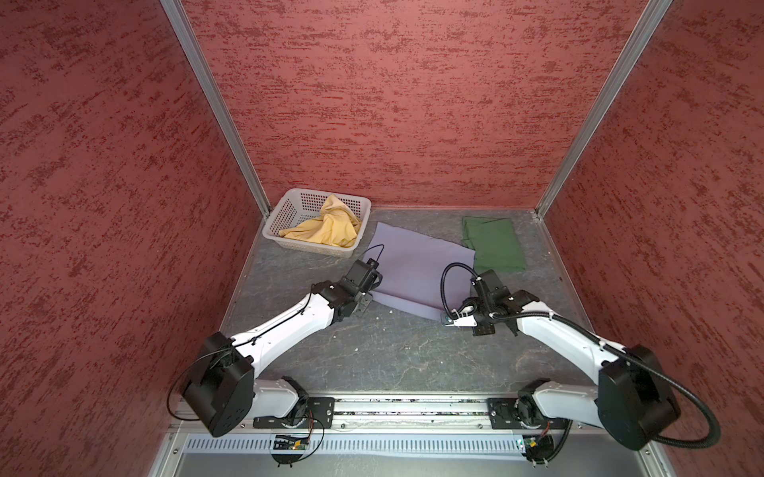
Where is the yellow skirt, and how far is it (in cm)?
(337, 225), 98.9 cm
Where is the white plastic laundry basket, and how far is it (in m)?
(330, 223), 0.986 m
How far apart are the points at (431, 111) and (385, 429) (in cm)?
93.7
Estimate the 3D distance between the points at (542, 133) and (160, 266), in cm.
121.7
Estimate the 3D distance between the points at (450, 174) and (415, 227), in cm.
25.5
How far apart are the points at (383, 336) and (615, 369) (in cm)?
59.6
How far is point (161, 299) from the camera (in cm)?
70.2
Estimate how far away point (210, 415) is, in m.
0.410
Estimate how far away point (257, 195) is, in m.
1.199
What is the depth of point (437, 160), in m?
1.097
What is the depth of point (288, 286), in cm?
99.8
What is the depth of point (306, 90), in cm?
88.7
